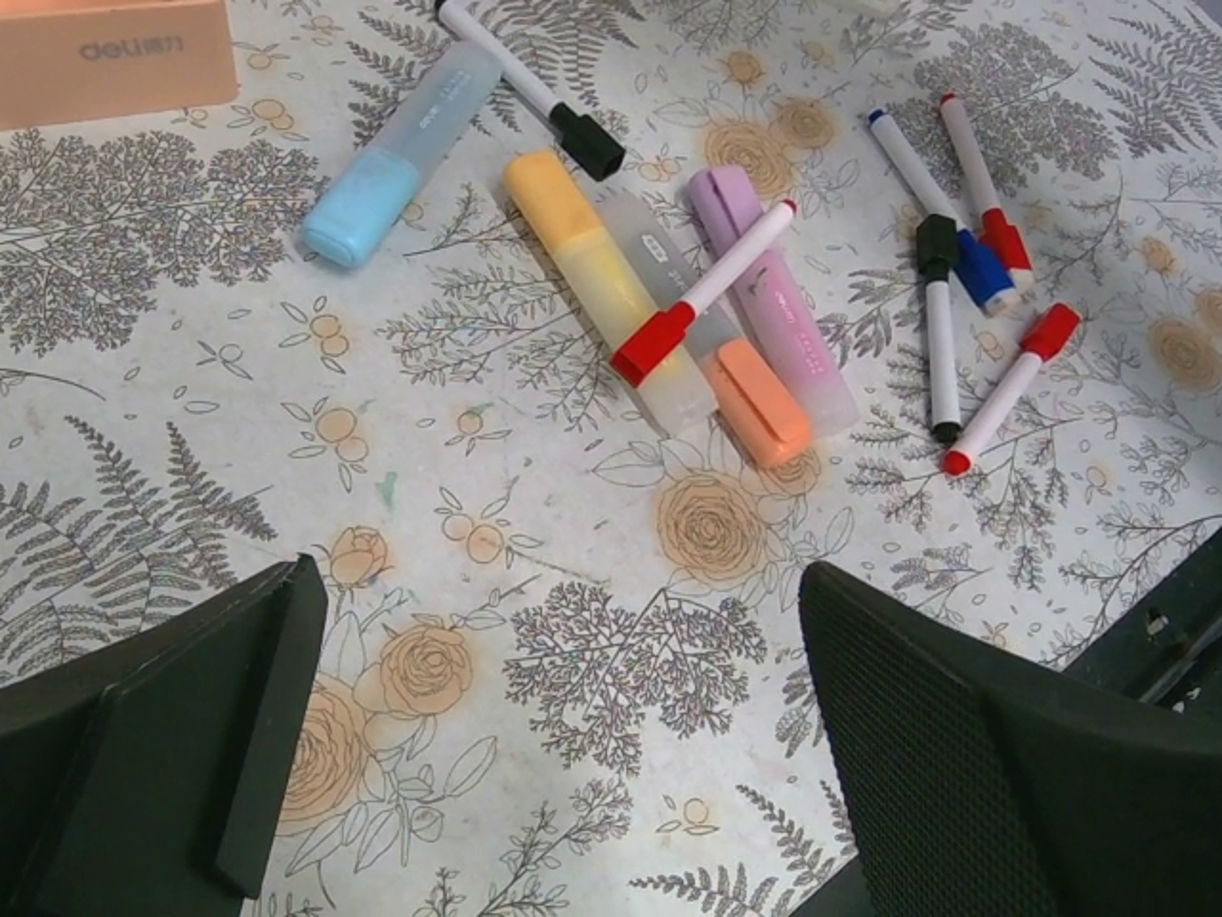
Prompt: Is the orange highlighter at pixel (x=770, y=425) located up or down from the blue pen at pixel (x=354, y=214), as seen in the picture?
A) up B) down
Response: B) down

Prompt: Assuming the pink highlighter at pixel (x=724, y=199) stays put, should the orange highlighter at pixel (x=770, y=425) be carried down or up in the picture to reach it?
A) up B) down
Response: A) up

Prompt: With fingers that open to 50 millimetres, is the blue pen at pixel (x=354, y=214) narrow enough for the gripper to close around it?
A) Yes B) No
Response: A) Yes

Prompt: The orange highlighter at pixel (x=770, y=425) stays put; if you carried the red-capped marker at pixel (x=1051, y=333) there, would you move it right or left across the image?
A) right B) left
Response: B) left

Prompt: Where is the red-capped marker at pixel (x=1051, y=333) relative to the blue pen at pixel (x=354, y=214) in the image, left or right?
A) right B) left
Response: A) right

